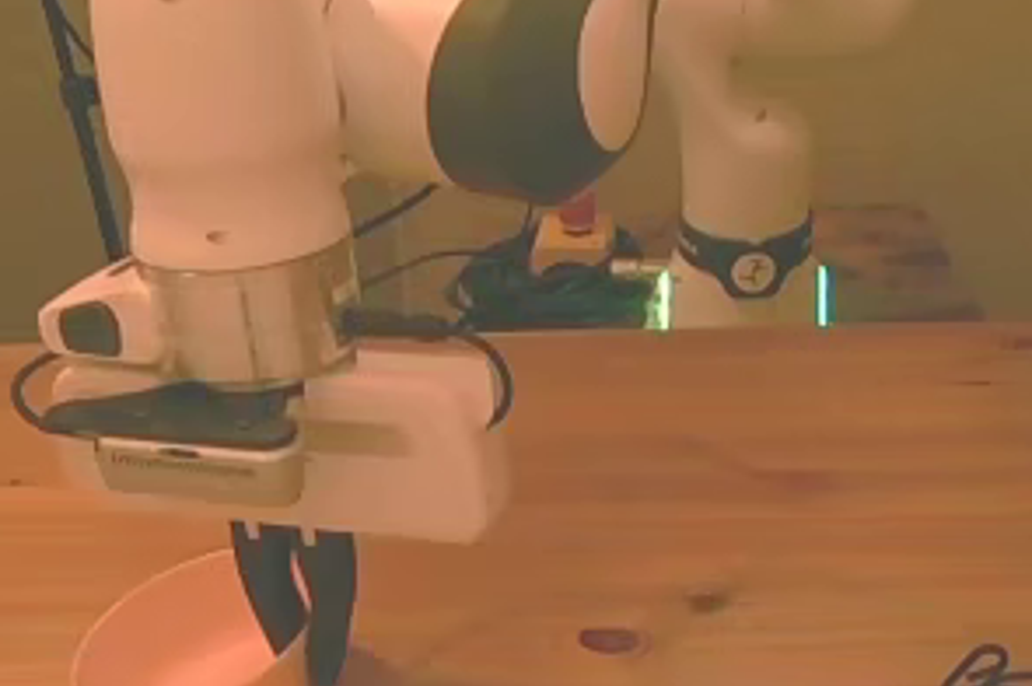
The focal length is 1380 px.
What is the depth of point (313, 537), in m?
0.60
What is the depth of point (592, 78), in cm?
51.9
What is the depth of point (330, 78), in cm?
52.6
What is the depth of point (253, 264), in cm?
52.1
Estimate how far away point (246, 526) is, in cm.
61.1
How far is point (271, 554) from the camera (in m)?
0.61
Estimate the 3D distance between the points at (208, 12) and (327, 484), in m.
0.20
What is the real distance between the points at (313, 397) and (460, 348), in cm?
6.5
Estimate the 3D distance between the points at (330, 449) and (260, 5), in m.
0.18
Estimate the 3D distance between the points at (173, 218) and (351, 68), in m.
0.09
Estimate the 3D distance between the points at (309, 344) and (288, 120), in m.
0.09
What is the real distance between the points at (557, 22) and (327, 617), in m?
0.28
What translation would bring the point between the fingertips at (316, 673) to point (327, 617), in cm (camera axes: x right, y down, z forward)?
1.0, -3.0, -2.9
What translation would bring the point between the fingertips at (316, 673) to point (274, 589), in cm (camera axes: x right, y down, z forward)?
-1.4, -4.3, -3.0
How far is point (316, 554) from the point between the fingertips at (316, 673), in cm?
7.6
